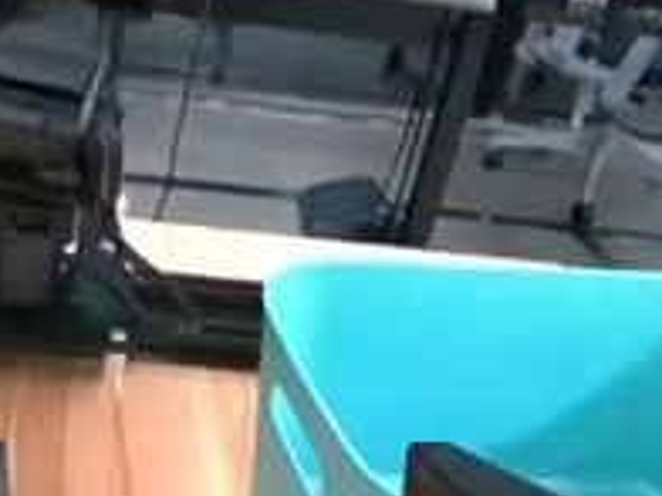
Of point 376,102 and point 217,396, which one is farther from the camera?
point 376,102

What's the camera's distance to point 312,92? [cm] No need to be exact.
374 cm

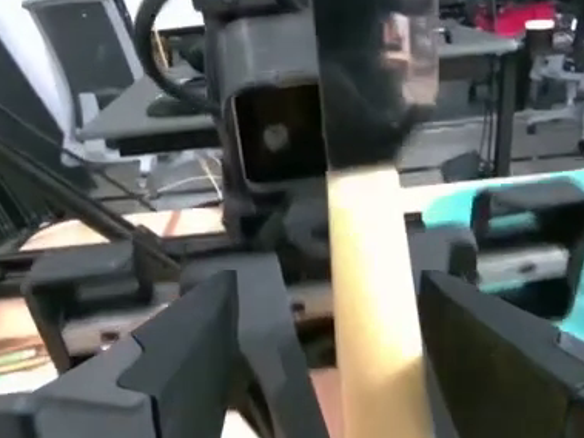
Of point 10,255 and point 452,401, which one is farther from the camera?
point 10,255

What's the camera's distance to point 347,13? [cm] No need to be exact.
10 cm

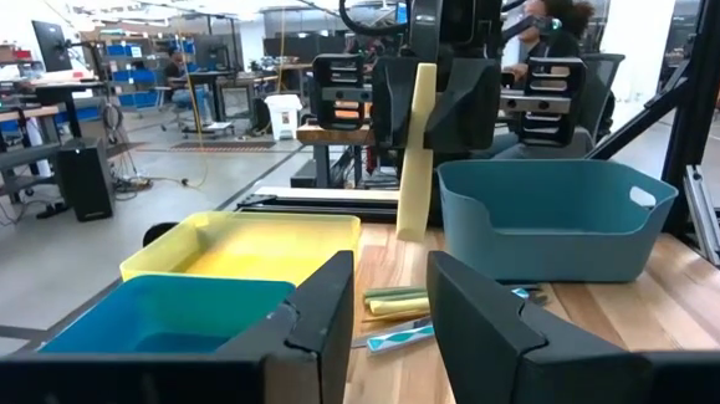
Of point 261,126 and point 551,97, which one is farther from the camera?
point 261,126

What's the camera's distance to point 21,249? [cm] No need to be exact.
263 cm

